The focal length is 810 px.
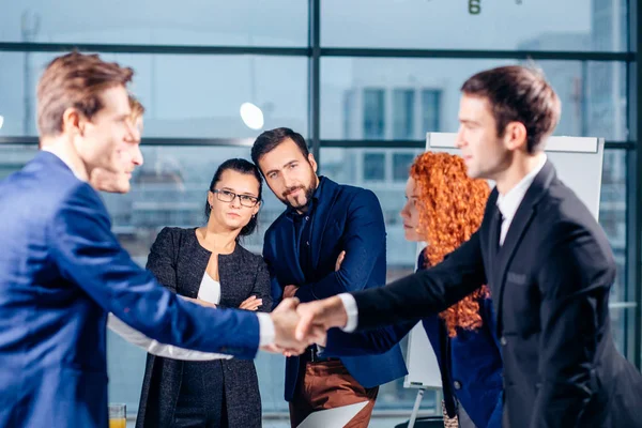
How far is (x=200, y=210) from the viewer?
6.11 m

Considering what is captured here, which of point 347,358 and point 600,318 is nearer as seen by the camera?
point 600,318

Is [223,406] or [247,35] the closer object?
[223,406]

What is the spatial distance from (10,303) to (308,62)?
459cm

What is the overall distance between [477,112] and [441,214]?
2.13 feet

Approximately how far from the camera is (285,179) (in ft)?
10.6

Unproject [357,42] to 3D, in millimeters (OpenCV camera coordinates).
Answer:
(280, -1302, 6160)

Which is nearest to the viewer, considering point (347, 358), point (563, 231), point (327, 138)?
point (563, 231)

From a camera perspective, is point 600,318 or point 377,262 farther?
point 377,262

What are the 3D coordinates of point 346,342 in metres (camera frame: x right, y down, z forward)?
(0.07, 0.38, 2.39)

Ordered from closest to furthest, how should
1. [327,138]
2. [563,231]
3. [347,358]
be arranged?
[563,231]
[347,358]
[327,138]

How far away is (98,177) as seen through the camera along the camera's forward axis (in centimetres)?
190

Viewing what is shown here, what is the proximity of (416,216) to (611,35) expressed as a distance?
4496 millimetres

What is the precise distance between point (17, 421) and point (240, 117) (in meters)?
4.72

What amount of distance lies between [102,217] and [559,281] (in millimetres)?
958

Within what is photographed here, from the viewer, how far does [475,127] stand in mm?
1844

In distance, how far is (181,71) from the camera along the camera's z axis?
6.18 metres

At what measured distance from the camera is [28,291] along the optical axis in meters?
1.68

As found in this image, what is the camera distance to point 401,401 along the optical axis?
6.93 meters

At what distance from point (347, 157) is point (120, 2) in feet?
7.01

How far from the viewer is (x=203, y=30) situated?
6.23m

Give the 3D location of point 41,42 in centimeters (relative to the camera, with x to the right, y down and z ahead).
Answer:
(-207, -127, 602)

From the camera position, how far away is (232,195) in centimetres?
328
